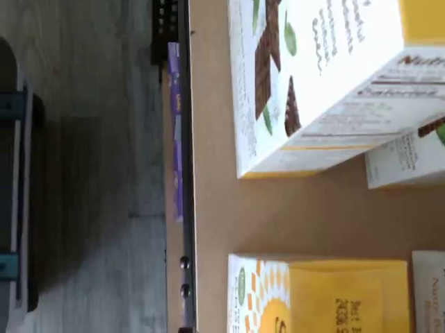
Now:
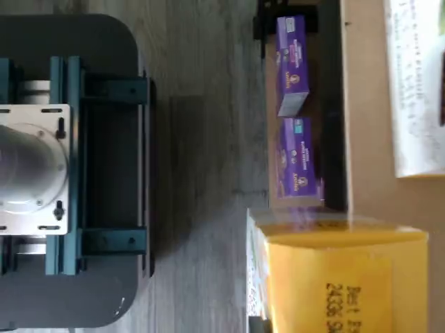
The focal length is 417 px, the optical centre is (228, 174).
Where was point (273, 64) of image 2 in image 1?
[168, 87]
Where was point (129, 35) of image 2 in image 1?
[8, 48]
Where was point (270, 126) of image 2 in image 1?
[166, 149]
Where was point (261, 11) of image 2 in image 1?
[155, 36]
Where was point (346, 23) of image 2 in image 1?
[191, 32]
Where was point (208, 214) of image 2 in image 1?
[102, 239]
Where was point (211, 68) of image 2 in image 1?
[107, 90]
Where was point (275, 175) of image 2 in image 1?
[171, 197]
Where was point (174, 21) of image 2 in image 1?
[68, 41]
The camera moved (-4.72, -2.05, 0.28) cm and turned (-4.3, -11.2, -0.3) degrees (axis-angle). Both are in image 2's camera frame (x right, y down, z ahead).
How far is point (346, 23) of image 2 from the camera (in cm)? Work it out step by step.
In image 1: (191, 32)
Lens distortion: small
With the camera's turn undone = (191, 32) rotated by (4.3, 11.2, 0.3) degrees = (274, -4)
Shift in x = 274 - 346 = -72 px
Pixels from centre = 274 - 228 = 46 px
Depth = (focal length × move right - pixels from centre × move ahead) / shift = (417 × (-4.72) - 46 × 0.28) / (-72) = (-1968.24 - 12.88) / (-72) = -1981.12 / (-72) = 27.5 cm
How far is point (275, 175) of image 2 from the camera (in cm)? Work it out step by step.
In image 1: (171, 197)
Lens distortion: small
With the camera's turn undone = (171, 197) rotated by (4.3, 11.2, 0.3) degrees = (253, 165)
Shift in x = 253 - 275 = -22 px
Pixels from centre = 253 - 228 = 25 px
Depth = (focal length × move right - pixels from centre × move ahead) / shift = (417 × (-4.72) - 25 × 0.28) / (-22) = (-1968.24 - 7) / (-22) = -1975.24 / (-22) = 89.8 cm
